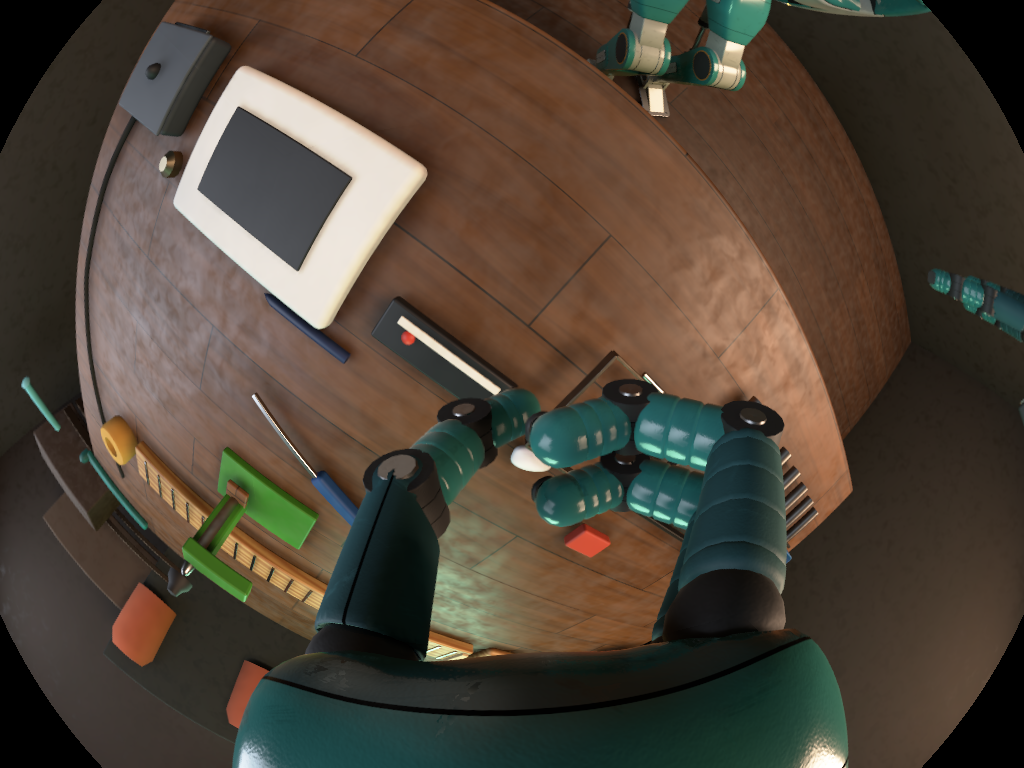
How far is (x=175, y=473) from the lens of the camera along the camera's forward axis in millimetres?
505

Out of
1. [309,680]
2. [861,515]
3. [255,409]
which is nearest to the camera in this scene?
[309,680]

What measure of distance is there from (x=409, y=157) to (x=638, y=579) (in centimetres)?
82.7

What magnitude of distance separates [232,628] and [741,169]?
9.359ft

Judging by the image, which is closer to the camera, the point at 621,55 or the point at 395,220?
the point at 395,220

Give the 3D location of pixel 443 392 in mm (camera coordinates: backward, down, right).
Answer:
(-416, 11, -85)

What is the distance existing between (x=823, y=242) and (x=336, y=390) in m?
1.832

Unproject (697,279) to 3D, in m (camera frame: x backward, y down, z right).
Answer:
(-0.354, -0.127, 0.225)

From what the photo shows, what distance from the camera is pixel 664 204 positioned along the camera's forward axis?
31.8 centimetres

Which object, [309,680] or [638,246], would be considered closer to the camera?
[309,680]

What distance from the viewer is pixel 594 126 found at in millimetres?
282

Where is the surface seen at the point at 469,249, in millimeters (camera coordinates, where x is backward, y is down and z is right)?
(-343, -145, -46)

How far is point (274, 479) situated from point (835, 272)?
2.137 metres

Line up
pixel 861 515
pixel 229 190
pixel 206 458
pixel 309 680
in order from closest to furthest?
pixel 309 680 < pixel 229 190 < pixel 206 458 < pixel 861 515

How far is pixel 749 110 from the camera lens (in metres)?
0.756

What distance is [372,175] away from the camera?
0.273 meters

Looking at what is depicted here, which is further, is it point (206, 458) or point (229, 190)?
point (206, 458)

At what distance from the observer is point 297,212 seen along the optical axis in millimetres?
279

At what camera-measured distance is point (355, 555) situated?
5.6 centimetres

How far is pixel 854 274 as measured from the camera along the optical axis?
3.285 ft

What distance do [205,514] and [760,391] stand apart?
1133mm

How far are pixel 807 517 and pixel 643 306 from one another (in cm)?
70.1

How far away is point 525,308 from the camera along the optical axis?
0.372 metres
